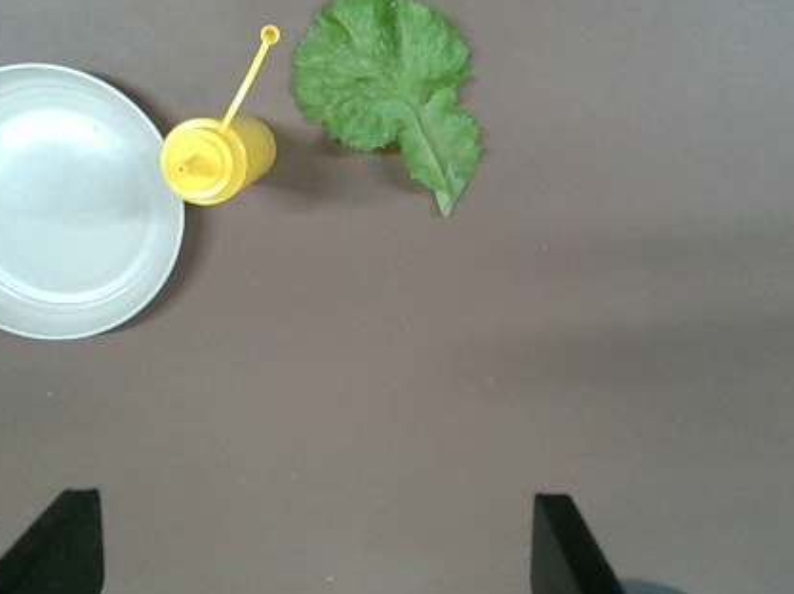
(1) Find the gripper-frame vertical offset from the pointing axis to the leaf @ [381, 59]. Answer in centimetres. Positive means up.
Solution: 14.5
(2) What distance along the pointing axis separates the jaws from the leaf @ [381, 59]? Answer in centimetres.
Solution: 36.7
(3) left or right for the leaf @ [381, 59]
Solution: right
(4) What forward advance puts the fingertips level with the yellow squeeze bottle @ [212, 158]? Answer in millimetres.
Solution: 242
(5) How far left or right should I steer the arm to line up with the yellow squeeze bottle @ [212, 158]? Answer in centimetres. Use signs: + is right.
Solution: -7.2
